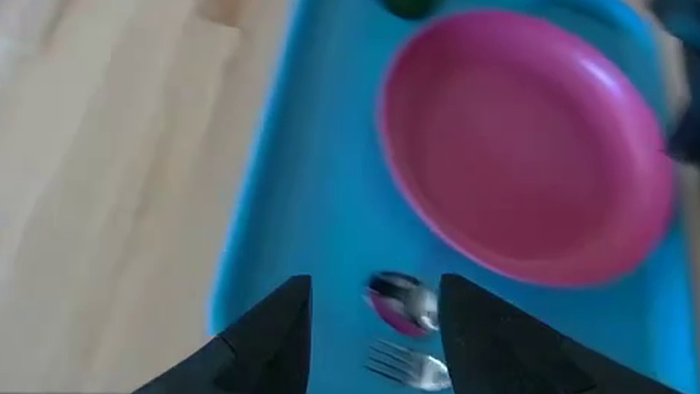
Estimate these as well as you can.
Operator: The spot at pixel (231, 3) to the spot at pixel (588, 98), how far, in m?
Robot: Around 0.339 metres.
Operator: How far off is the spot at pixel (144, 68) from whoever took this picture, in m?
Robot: 0.387 metres from the camera.
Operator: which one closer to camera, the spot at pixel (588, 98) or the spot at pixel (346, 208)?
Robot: That's the spot at pixel (346, 208).
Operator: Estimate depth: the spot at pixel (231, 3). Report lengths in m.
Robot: Roughly 0.433 metres.
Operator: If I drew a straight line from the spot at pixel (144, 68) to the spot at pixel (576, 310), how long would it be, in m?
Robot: Roughly 0.392 metres.
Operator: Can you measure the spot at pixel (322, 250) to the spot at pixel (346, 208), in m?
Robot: My estimate is 0.039 metres.
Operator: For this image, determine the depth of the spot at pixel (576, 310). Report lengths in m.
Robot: About 0.377 metres from the camera.
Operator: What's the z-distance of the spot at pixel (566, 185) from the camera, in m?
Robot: The depth is 0.422 metres.
